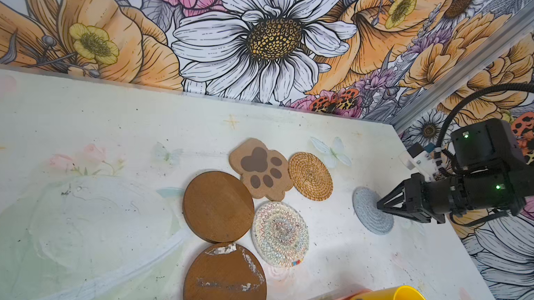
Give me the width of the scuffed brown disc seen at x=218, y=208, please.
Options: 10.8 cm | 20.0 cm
10.8 cm
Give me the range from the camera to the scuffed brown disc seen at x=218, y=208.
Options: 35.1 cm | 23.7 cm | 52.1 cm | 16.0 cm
35.1 cm
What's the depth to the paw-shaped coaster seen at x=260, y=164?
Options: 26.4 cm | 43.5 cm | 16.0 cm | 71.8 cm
43.5 cm
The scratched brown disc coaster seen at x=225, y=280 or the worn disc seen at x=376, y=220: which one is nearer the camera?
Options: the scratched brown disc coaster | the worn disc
the scratched brown disc coaster
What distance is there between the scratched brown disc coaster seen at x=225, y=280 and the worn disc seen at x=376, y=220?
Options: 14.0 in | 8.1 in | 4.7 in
14.0 in
